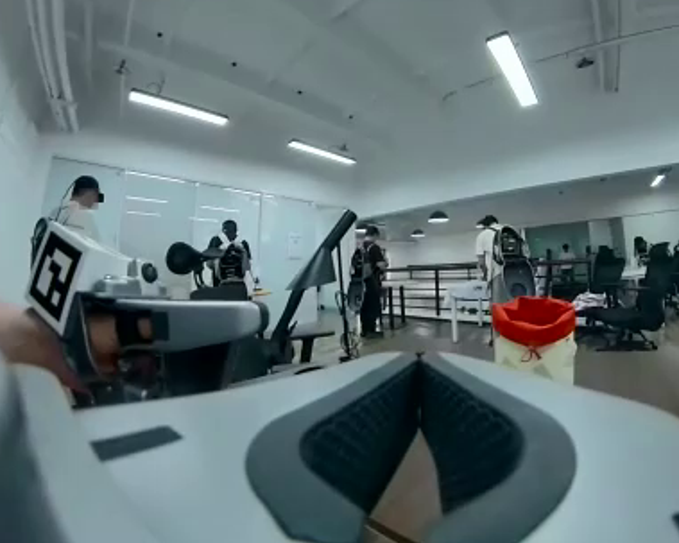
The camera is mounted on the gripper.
closer to camera (the point at (190, 167) vs the point at (364, 8)): the point at (364, 8)
the point at (255, 40) depth beyond the point at (472, 4): 3.3 ft
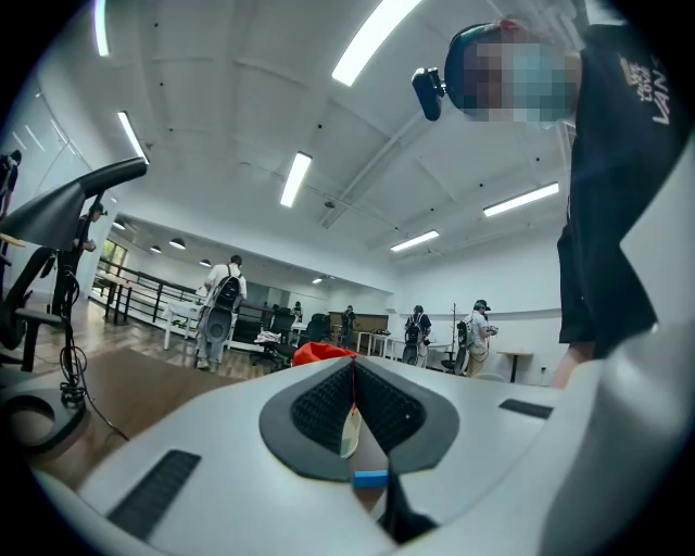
closer to camera (the point at (387, 216) vs the point at (425, 278)): the point at (387, 216)
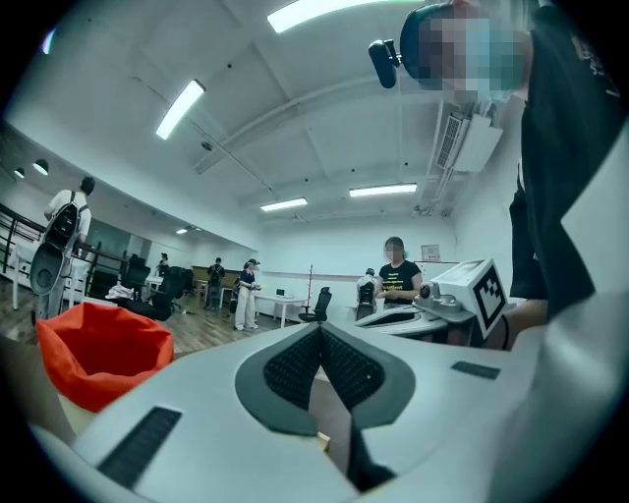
closer to camera (the point at (315, 239) vs the point at (381, 164)): the point at (381, 164)
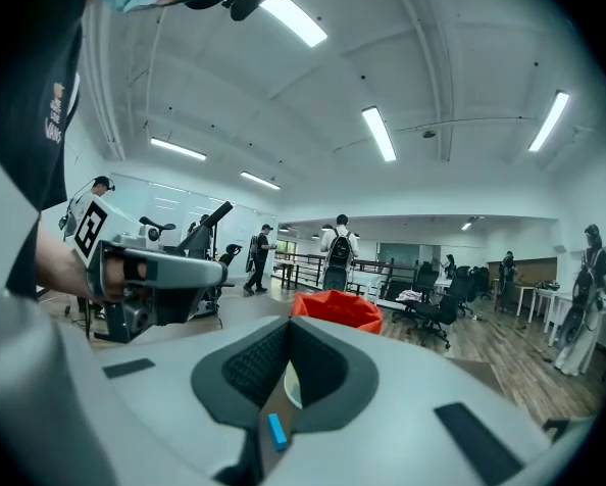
closer to camera (the point at (383, 215) vs the point at (229, 191)): the point at (383, 215)
